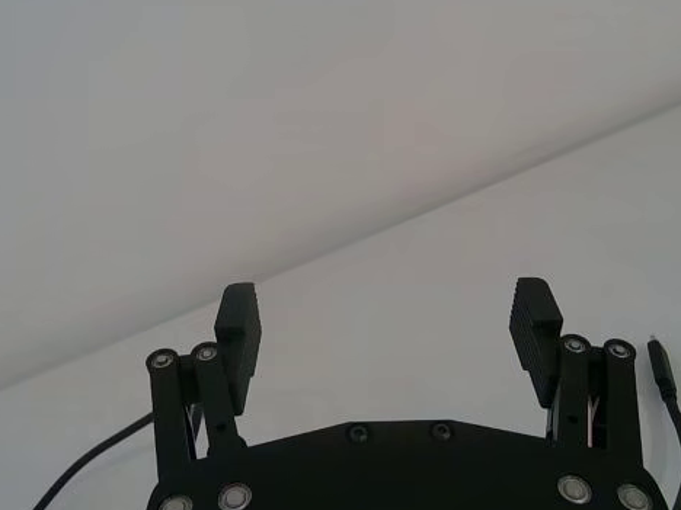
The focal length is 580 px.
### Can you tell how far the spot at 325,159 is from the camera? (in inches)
18.4 inches

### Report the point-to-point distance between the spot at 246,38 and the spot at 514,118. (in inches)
9.6 inches

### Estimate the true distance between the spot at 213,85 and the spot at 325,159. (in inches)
4.1 inches

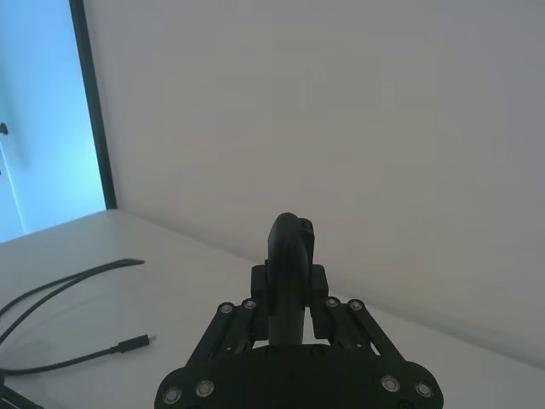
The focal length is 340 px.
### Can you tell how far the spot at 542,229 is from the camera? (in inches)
12.4 inches

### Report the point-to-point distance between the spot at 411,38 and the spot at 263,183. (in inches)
10.7 inches

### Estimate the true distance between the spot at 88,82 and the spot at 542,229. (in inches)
32.7 inches

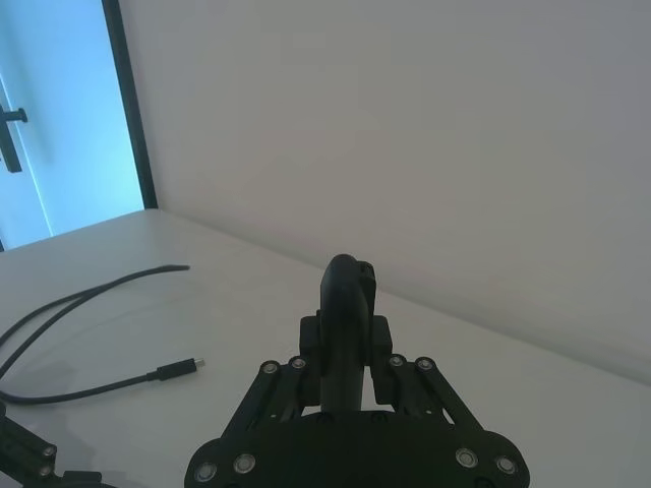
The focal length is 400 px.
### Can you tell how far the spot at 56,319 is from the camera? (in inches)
16.8 inches

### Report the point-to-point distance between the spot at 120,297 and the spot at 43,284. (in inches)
4.9 inches

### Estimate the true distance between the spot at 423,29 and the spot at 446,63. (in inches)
1.6 inches

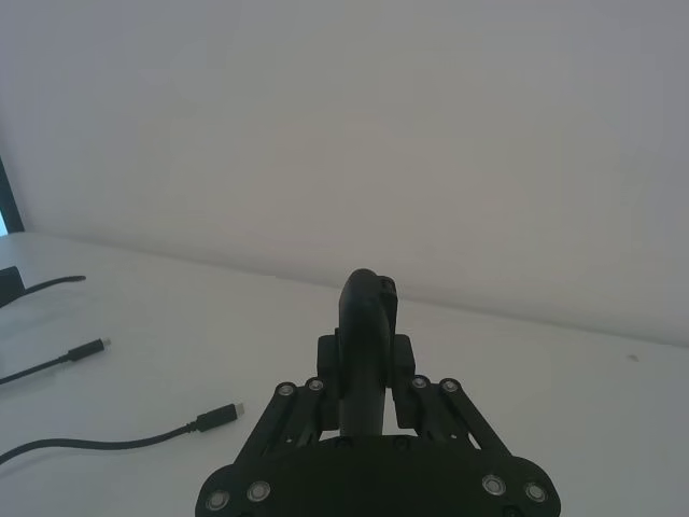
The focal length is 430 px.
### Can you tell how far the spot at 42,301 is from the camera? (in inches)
20.0 inches

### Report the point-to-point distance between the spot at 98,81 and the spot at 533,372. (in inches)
25.8 inches

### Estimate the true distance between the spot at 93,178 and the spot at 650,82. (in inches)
28.8 inches

